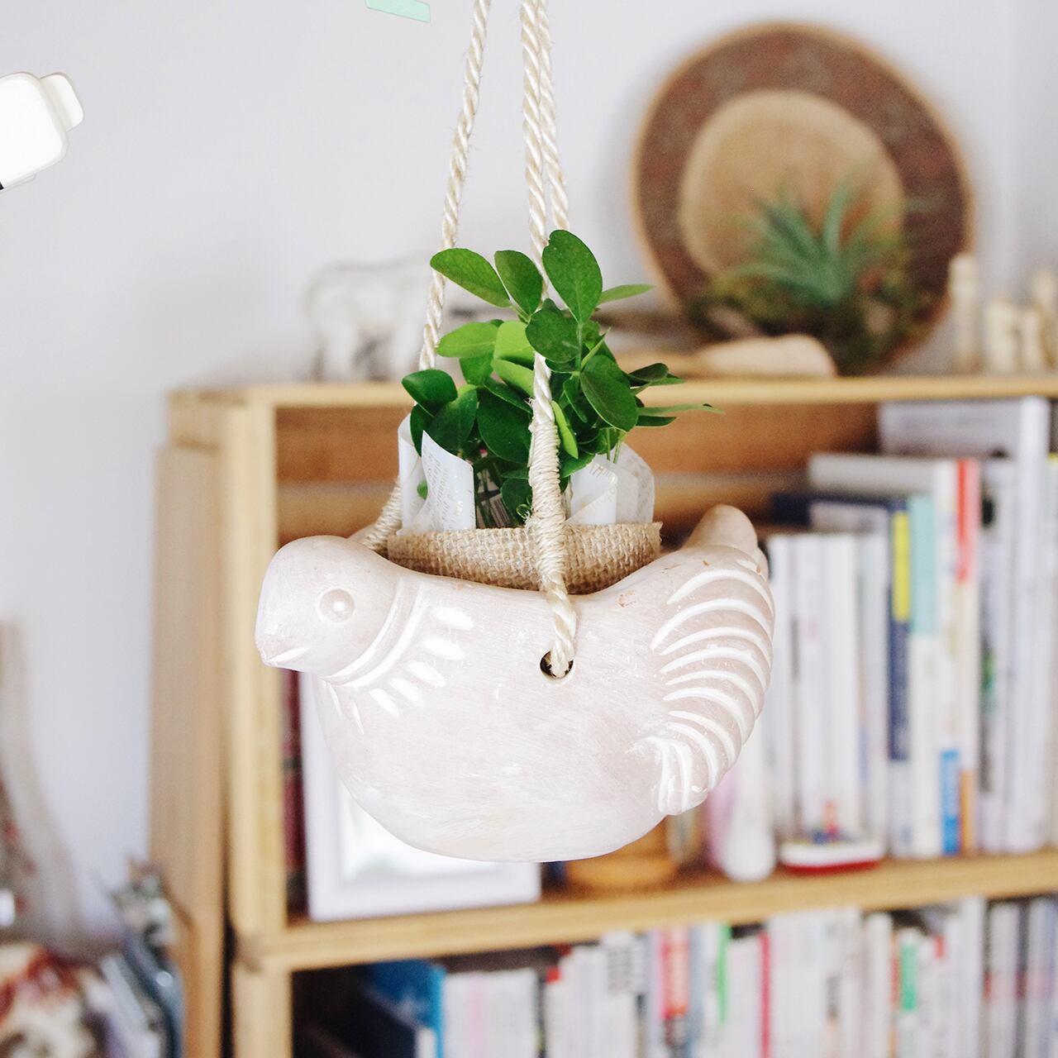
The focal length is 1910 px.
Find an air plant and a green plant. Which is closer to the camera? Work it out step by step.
Air plant: pixel (822, 279), depth: about 138.7 cm
Green plant: pixel (509, 374), depth: about 75.2 cm
Depths: 75.2 < 138.7
Closer: green plant
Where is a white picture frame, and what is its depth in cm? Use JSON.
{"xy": [382, 857], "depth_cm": 120.6}
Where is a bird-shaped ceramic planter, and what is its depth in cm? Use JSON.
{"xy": [511, 720], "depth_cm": 68.9}
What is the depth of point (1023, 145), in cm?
153.9
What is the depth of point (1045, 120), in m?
1.51
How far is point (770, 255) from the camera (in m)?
1.42
